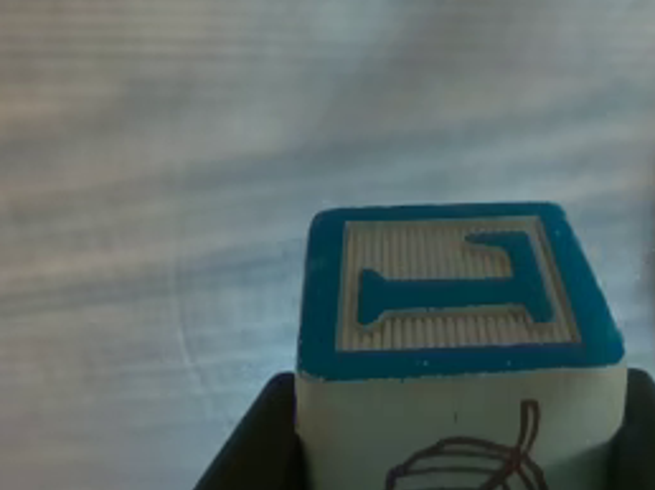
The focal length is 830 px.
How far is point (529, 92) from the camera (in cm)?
17.7
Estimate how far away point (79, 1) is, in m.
0.173
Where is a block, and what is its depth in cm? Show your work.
Location: (458, 333)
Endpoints: (298, 394), (623, 394)
Size in pixels = 623 − 298 = 325 px
True size ≈ 3.0 cm
Distance = focal length × true size ÷ size in pixels = 830 × 3.0 ÷ 325 = 7.7 cm
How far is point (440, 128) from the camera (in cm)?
18.0
